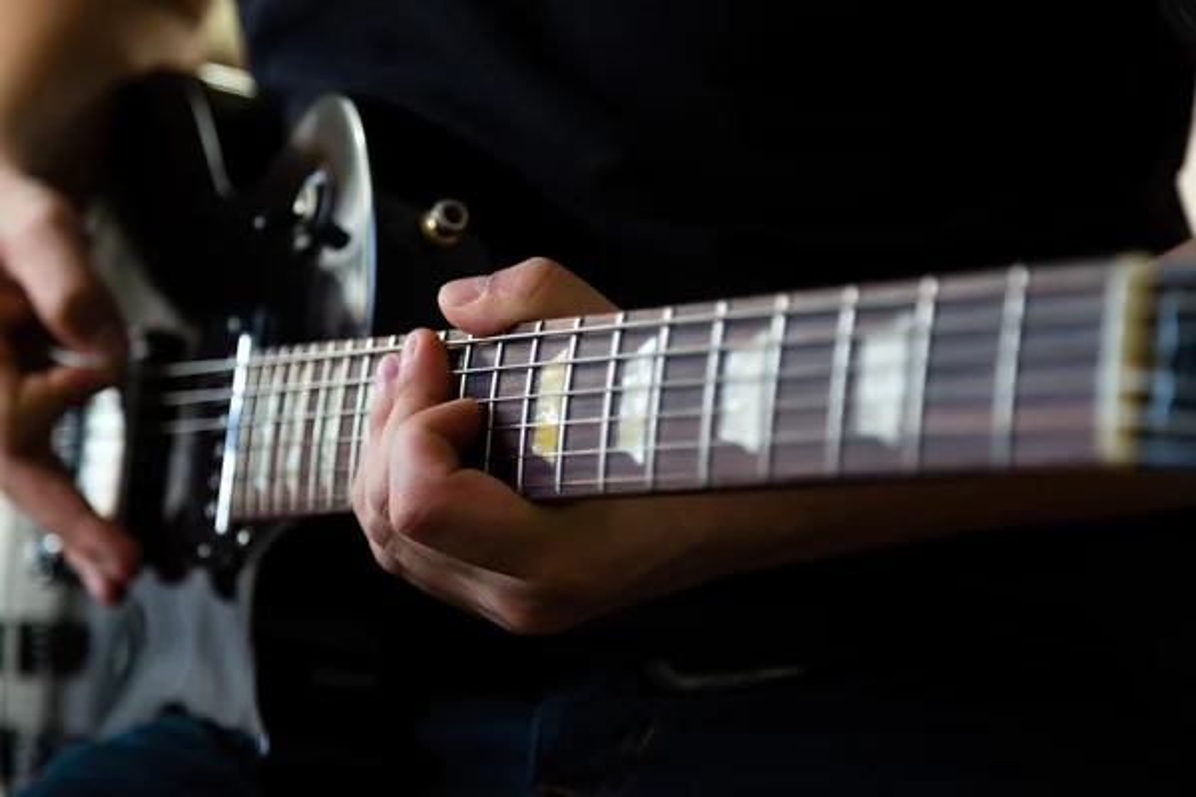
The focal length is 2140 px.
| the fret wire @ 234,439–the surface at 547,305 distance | 172 millimetres |
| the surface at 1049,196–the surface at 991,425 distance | 238 millimetres |
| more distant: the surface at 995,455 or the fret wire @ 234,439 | the fret wire @ 234,439 |
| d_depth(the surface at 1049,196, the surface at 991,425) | 222 millimetres |
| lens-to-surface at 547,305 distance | 506 millimetres |
